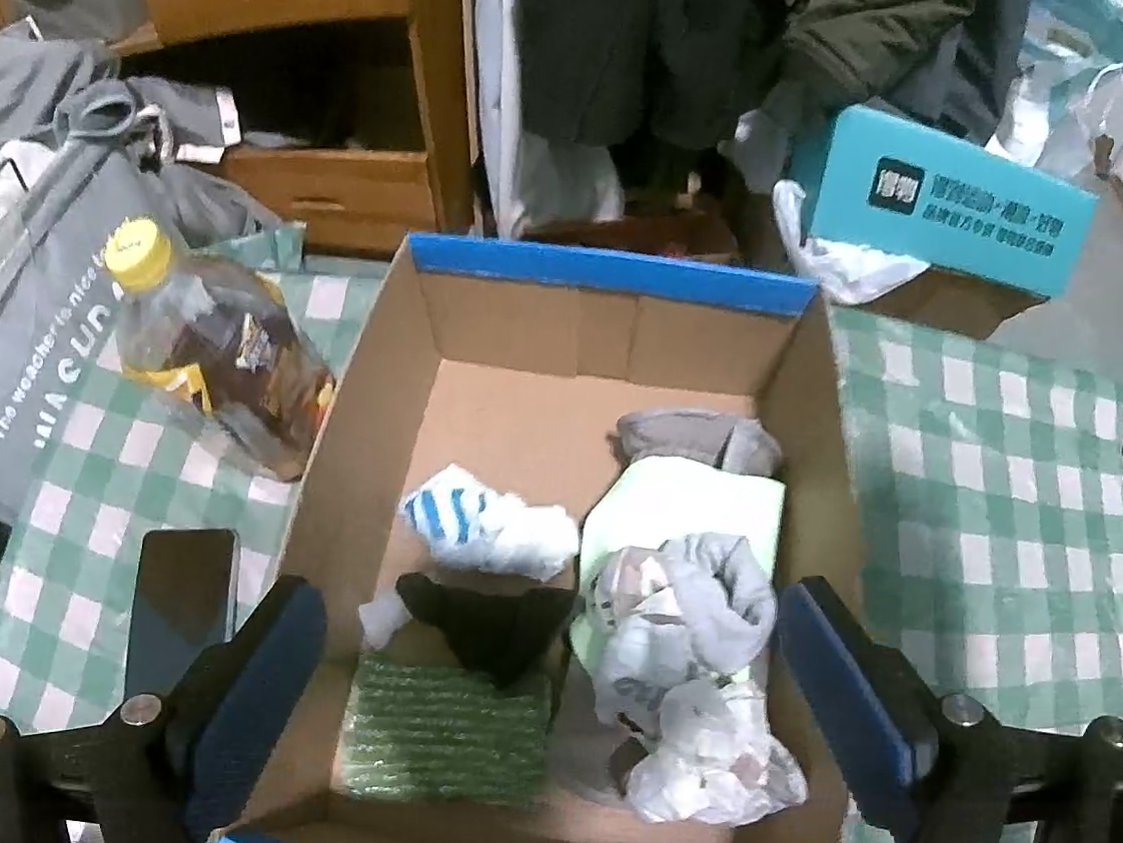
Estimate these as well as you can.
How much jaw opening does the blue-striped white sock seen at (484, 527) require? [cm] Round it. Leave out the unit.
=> 4
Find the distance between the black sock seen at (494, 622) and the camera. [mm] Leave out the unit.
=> 280
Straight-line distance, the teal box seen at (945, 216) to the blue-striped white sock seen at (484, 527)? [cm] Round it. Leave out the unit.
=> 52
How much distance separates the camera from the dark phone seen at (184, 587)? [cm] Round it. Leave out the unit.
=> 32
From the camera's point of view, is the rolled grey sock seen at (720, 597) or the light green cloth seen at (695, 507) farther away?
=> light green cloth
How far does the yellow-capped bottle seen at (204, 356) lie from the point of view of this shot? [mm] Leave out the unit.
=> 249
